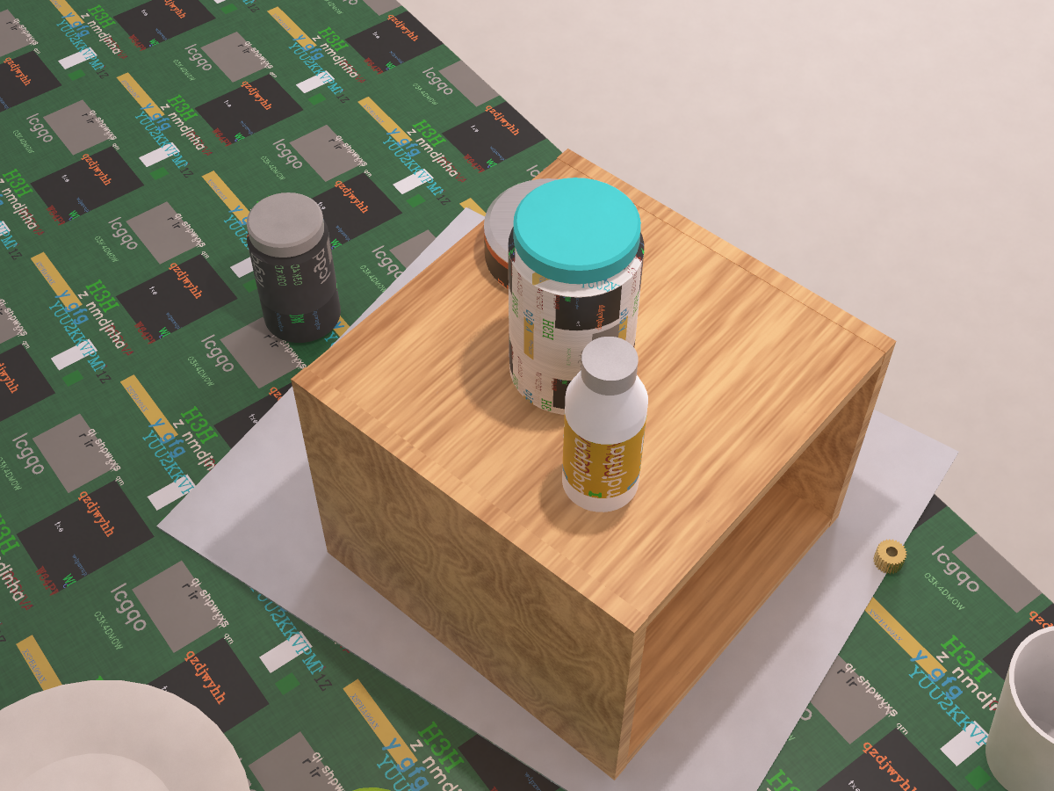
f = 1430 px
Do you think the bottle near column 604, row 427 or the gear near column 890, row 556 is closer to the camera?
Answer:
The bottle
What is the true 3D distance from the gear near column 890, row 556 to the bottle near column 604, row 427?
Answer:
14.5 inches
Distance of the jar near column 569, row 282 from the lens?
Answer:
30.8 inches
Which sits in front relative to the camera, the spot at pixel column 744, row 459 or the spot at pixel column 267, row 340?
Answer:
The spot at pixel column 744, row 459
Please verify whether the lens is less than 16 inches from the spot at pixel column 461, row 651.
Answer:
No
